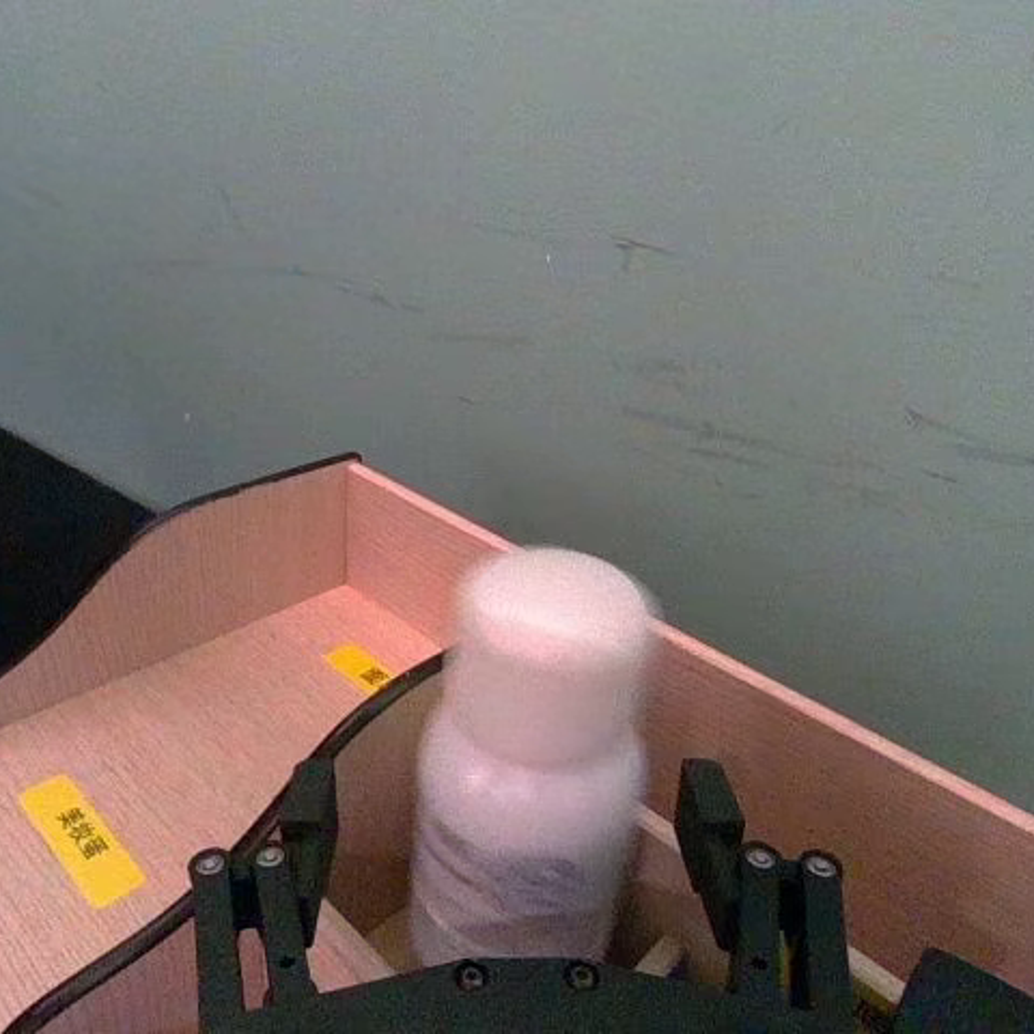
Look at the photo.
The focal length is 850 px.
<question>Before I do anything, I need to know how wide the white cap is. Give it in m.</question>
<answer>0.032 metres</answer>
<question>Can you tell how far the white cap is from the camera in m?</question>
<answer>0.144 metres</answer>
<question>How far from the tiered storage box seen at (173, 755) is the white cap seen at (528, 755) in m?</question>
<answer>0.152 metres</answer>
